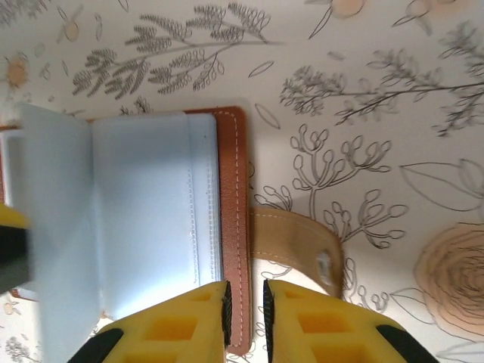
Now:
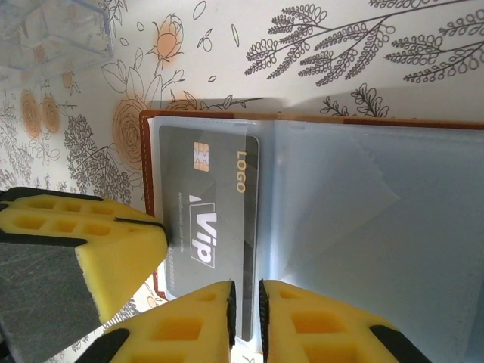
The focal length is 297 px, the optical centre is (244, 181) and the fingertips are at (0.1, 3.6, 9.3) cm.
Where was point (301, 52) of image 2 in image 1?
[105, 78]
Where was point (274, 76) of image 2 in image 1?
[91, 95]
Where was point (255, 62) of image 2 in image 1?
[78, 86]
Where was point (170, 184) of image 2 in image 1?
[20, 185]
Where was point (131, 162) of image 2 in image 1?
out of view
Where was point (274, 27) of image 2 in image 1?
[88, 63]
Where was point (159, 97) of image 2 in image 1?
[13, 116]
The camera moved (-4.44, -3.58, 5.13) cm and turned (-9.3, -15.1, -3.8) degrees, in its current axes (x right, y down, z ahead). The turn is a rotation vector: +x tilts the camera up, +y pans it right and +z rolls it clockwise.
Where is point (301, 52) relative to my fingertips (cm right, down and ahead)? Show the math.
Match in image 1: (105, 78)
Lens distortion: small
With the camera's turn undone = (105, 78) rotated by (9.3, 15.1, 3.8) degrees = (194, 25)
Disparity in x = 194 - 301 = -107 px
Pixels from centre = 194 - 244 = -50 px
Depth = (focal length × move right - pixels from centre × move ahead) / disparity = (297 × (-4.44) - (-50) × 5.13) / (-107) = (-1318.68 - (-256.5)) / (-107) = -1062.18 / (-107) = 9.9 cm
Right of the camera = (x - centre x) × depth / focal length = (301 - 244) × 9.9 / 297 = 1.9 cm
Down from the camera = (y - centre y) × depth / focal length = (52 - 181) × 9.9 / 297 = -4.3 cm
From the fingertips = (right, down, depth) - fingertips = (1.9, -4.3, 9.9) - (0.1, 3.6, 9.3) = (1.8, -7.9, 0.6) cm
Would closing now pinch that exact spot? no
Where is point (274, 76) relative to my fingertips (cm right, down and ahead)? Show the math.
Match in image 1: (91, 95)
Lens distortion: small
With the camera's turn undone = (91, 95) rotated by (9.3, 15.1, 3.8) degrees = (181, 43)
Disparity in x = 181 - 274 = -93 px
Pixels from centre = 181 - 244 = -63 px
Depth = (focal length × move right - pixels from centre × move ahead) / disparity = (297 × (-4.44) - (-63) × 5.13) / (-93) = (-1318.68 - (-323.19)) / (-93) = -995.49 / (-93) = 10.7 cm
Right of the camera = (x - centre x) × depth / focal length = (274 - 244) × 10.7 / 297 = 1.1 cm
Down from the camera = (y - centre y) × depth / focal length = (76 - 181) × 10.7 / 297 = -3.8 cm
From the fingertips = (right, down, depth) - fingertips = (1.1, -3.8, 10.7) - (0.1, 3.6, 9.3) = (1.0, -7.4, 1.4) cm
Would closing now pinch that exact spot? no
